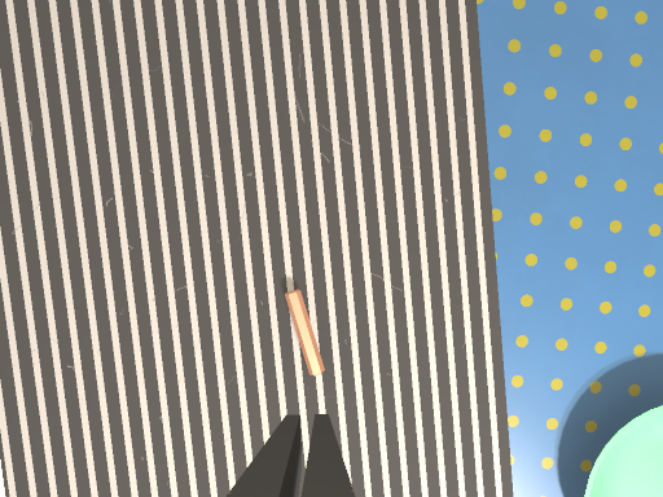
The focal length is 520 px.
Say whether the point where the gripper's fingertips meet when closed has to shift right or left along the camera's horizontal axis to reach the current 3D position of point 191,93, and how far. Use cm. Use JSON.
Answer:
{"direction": "left", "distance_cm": 7.7}

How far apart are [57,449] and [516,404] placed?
286 millimetres

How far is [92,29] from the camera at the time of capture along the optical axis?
0.995ft

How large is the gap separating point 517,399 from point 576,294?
7.7 centimetres

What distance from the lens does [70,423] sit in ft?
1.037

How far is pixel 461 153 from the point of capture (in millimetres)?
320

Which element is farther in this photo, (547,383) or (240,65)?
(547,383)

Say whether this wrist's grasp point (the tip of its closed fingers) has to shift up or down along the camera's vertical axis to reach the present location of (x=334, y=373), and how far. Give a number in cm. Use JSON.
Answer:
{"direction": "down", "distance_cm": 2.5}

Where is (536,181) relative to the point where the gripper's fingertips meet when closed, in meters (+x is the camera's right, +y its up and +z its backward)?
(0.135, 0.094, -0.182)

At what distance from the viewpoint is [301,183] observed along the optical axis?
12.43 inches

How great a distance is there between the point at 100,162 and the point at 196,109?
0.213 feet

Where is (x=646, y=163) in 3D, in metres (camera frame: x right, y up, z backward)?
(0.199, 0.054, -0.328)

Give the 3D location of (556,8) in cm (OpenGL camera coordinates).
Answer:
(13.8, 14.7, -31.9)

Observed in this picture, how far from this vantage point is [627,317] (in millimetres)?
333

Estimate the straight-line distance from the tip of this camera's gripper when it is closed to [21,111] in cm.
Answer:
27.2

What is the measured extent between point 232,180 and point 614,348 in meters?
0.265

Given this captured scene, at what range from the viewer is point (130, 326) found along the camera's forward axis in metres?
0.315

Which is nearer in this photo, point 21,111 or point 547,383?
point 21,111

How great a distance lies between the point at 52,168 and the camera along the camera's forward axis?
307mm

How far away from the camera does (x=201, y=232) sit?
314mm

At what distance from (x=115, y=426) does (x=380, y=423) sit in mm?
163

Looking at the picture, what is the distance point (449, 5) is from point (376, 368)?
0.227 metres

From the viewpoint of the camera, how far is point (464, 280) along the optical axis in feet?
1.067

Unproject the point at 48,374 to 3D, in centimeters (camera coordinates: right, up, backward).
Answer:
(-17.1, -7.6, -31.4)
